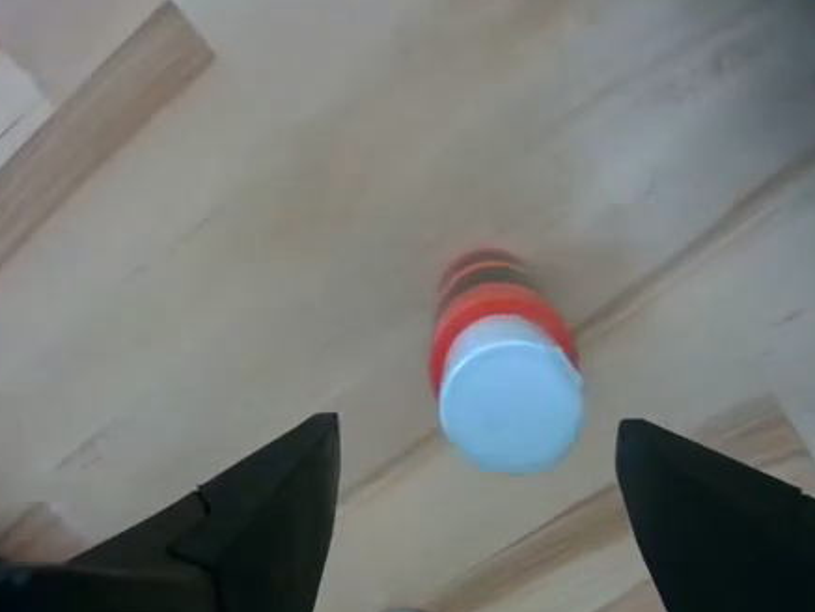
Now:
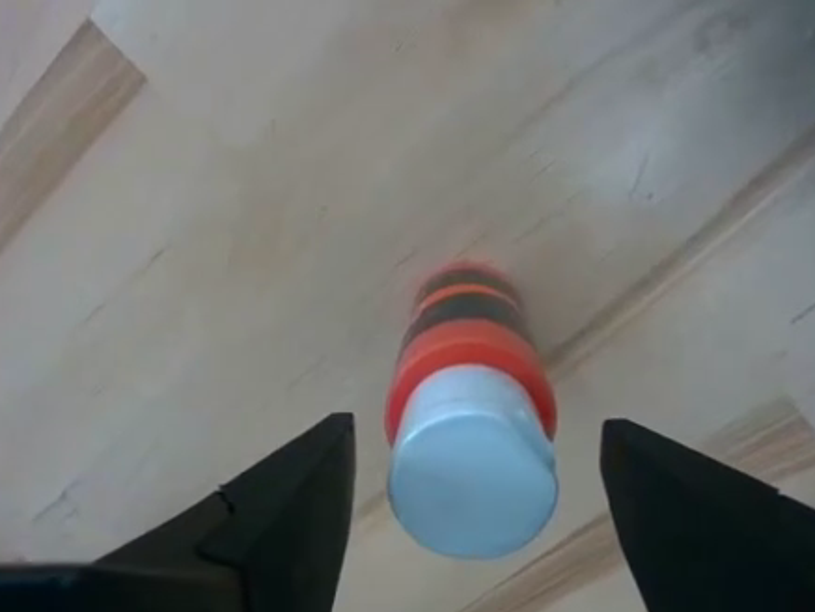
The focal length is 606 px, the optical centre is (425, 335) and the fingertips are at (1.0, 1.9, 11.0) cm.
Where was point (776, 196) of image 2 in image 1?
[771, 209]
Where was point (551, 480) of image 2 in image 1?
[579, 406]
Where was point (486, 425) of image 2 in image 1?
[527, 352]
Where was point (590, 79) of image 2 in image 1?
[612, 94]
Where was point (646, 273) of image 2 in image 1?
[650, 271]
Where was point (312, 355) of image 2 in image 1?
[341, 323]
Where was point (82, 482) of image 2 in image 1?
[108, 432]
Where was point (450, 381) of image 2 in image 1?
[489, 326]
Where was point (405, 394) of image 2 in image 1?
[447, 339]
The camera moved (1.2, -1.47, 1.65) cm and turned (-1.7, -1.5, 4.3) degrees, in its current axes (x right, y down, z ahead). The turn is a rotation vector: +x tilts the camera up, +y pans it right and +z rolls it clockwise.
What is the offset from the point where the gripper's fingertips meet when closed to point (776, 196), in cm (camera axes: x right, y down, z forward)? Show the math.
Same point in image 1: (771, 209)
Lens distortion: small
Without the rotation = (771, 209) rotated by (1.7, 1.5, -4.3) degrees = (784, 161)
Parallax in y = 161 − 196 = -35 px
Pixels from centre = 161 − 335 = -174 px
Depth = (focal length × move down − pixels from centre × move ahead) ÷ parallax = (606 × (-1.47) − (-174) × 1.65) ÷ (-35) = (-890.82 − (-287.1)) ÷ (-35) = -603.72 ÷ (-35) = 17.2 cm
Right of the camera = (x − centre x) × depth ÷ focal length = (776 − 425) × 17.2 ÷ 606 = 10.0 cm
Down from the camera = (y − centre y) × depth ÷ focal length = (196 − 335) × 17.2 ÷ 606 = -3.9 cm
Offset = (right, down, depth) − fingertips = (10.0, -3.9, 17.2) − (1.0, 1.9, 11.0) = (9.0, -5.8, 6.2) cm
Between the fingers? no
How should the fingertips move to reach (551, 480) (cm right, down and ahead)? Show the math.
Same point in image 1: (579, 406)
Lens distortion: small
Without the rotation = (579, 406) rotated by (1.7, 1.5, -4.3) degrees = (600, 376)
Parallax in y = 376 − 480 = -104 px
Pixels from centre = 376 − 335 = 41 px
Depth = (focal length × move down − pixels from centre × move ahead) ÷ parallax = (606 × (-1.47) − 41 × 1.65) ÷ (-104) = (-890.82 − 67.65) ÷ (-104) = -958.47 ÷ (-104) = 9.2 cm
Right of the camera = (x − centre x) × depth ÷ focal length = (551 − 425) × 9.2 ÷ 606 = 1.9 cm
Down from the camera = (y − centre y) × depth ÷ focal length = (480 − 335) × 9.2 ÷ 606 = 2.2 cm
Offset = (right, down, depth) − fingertips = (1.9, 2.2, 9.2) − (1.0, 1.9, 11.0) = (0.9, 0.3, -1.8) cm
Between the fingers? yes
